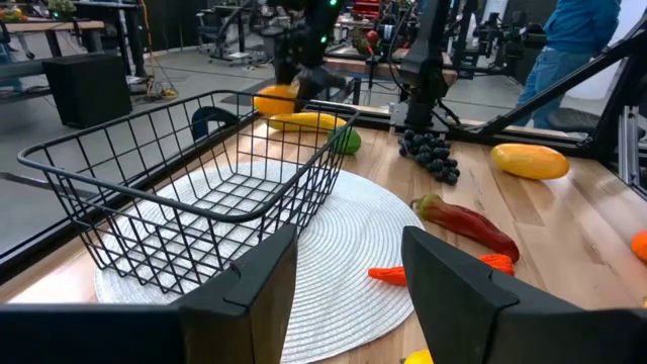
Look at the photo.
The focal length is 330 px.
What's the forward offset of the basket at (194, 190) from the fingertips along the tool axis? Roughly is fine. Use a full sentence. Only counting the approach direction, the basket at (194, 190) is forward of the fingertip plane by 33 centimetres.
Based on this wrist cam shot, is the basket at (194, 190) left of where the TCP is now? Answer yes or no. yes
